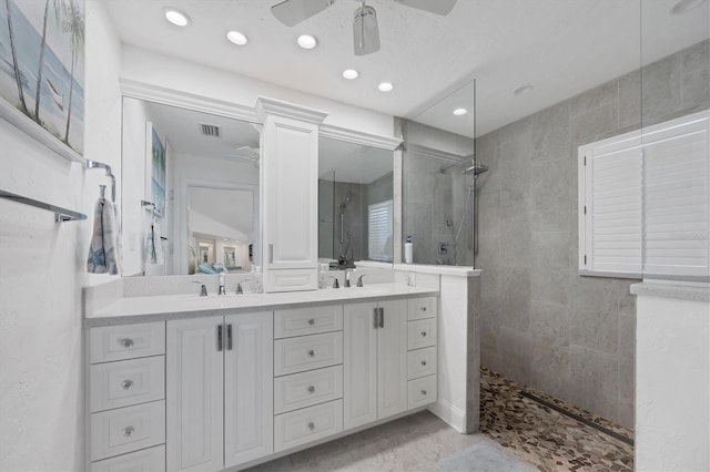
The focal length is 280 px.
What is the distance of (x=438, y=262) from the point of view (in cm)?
244

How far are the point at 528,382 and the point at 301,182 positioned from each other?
2.87 m

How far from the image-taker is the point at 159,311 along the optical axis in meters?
1.40

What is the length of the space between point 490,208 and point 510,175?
0.41 meters

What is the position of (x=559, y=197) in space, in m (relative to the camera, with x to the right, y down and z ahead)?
(1.87, -0.35, 2.54)

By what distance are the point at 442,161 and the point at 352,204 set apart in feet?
3.00

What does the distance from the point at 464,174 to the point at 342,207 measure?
3.63ft

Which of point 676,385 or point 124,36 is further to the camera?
point 124,36

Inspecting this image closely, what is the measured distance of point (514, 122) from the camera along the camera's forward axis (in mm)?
2959

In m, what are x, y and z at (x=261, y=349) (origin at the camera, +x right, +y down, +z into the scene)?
(-0.54, 0.65, 1.59)

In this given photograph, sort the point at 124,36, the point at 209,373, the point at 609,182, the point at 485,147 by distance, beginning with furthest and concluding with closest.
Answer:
the point at 485,147, the point at 609,182, the point at 124,36, the point at 209,373

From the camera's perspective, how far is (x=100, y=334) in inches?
51.4

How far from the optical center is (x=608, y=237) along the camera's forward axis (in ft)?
7.22

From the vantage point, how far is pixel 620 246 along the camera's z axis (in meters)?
2.13

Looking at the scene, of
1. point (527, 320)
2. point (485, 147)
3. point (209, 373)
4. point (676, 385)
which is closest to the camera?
point (676, 385)

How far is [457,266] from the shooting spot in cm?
226

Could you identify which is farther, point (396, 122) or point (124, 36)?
point (396, 122)

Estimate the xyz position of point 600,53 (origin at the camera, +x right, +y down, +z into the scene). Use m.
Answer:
(1.69, -1.26, 1.91)

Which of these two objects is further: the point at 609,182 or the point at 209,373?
the point at 609,182

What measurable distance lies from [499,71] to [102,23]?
8.39ft

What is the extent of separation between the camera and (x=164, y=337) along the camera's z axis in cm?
140

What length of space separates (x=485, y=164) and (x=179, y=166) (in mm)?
3103

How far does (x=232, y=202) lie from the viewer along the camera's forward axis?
2.13m
